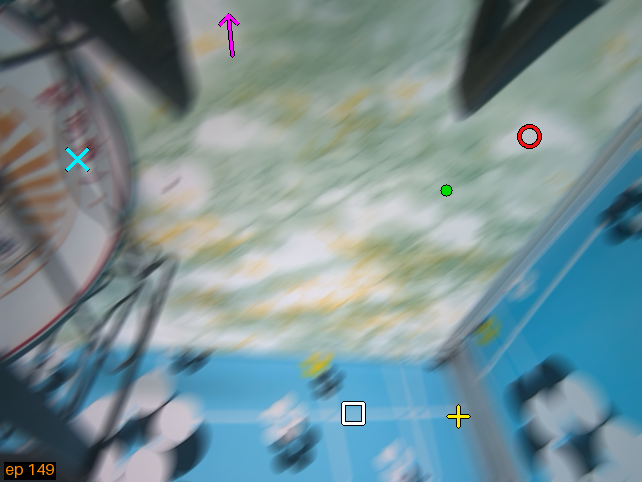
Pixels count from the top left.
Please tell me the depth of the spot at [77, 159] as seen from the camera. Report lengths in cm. About 17.1 centimetres
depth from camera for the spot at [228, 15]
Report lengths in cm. About 15.2 centimetres
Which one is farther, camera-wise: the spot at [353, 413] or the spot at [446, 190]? The spot at [353, 413]
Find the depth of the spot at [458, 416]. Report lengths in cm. About 39.6 centimetres
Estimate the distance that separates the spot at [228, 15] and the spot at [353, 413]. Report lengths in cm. About 42.8 centimetres
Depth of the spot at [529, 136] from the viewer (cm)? About 19.0 centimetres
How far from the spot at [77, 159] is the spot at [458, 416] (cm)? About 52.1 centimetres
